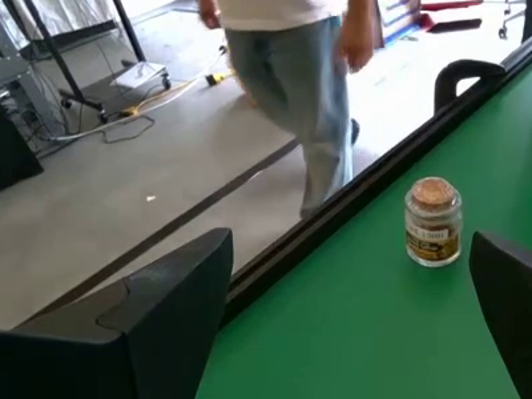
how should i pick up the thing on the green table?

grip it gently around the sides, since it's glass and could break.

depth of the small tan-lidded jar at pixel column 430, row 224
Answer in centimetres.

Approx. 30.2 cm.

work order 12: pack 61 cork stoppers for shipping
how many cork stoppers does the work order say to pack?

the work order says to pack 61 cork stoppers.

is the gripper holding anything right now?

no, the gripper is open and isn't holding anything.

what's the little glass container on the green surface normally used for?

storing small things or food

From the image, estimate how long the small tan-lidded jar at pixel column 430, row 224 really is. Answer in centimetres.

Approx. 6.7 cm.

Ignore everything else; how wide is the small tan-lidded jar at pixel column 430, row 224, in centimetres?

Approx. 4.0 cm.

